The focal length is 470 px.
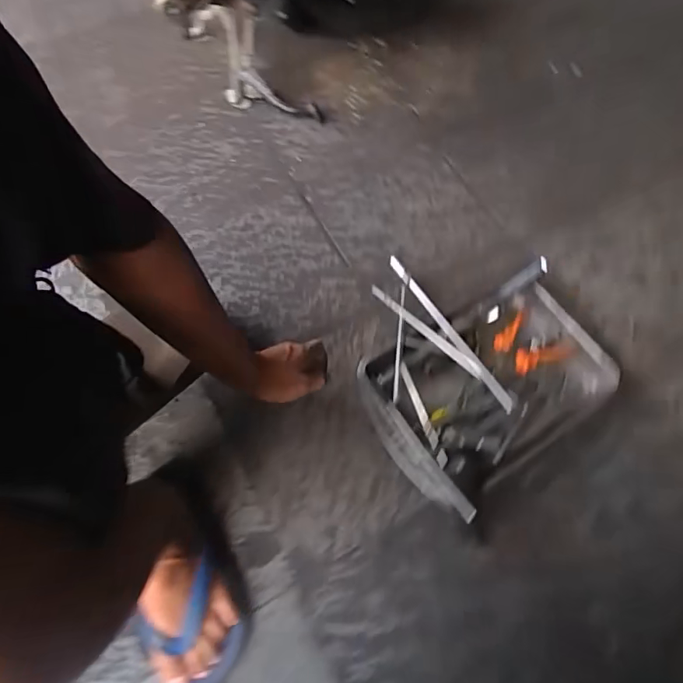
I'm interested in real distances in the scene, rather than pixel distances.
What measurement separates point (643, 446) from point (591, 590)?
0.225m

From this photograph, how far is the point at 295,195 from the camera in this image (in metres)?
0.860

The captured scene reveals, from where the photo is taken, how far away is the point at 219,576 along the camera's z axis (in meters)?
0.572

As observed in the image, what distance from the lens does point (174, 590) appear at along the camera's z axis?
1.762 feet

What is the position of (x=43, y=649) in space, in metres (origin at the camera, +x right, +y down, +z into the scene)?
(-0.141, 0.146, 0.220)

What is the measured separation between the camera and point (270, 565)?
0.607 m

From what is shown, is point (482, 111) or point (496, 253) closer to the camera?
point (496, 253)

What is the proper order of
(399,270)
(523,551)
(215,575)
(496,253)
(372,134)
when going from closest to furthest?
(215,575) < (523,551) < (399,270) < (496,253) < (372,134)

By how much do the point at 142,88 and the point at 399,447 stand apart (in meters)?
0.870

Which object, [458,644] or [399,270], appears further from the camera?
[399,270]

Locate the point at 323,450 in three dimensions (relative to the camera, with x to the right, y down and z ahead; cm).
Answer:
(-2.7, 15.8, 67.9)

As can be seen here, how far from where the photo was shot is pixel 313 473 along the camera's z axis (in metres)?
0.664

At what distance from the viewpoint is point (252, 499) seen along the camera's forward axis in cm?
64.7

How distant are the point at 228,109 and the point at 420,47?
0.462 meters

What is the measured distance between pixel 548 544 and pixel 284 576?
1.182 feet

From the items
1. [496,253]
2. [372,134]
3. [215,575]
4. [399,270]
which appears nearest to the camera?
[215,575]

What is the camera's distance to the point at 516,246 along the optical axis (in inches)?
32.91

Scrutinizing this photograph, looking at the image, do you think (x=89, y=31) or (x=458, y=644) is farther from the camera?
(x=89, y=31)

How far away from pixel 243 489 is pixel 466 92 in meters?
0.910

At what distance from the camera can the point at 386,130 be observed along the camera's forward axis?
933 mm

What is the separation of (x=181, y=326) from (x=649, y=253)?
791 mm

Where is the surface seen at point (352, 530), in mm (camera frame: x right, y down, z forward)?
(14, 254, 624)

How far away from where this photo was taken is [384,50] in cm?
103.2
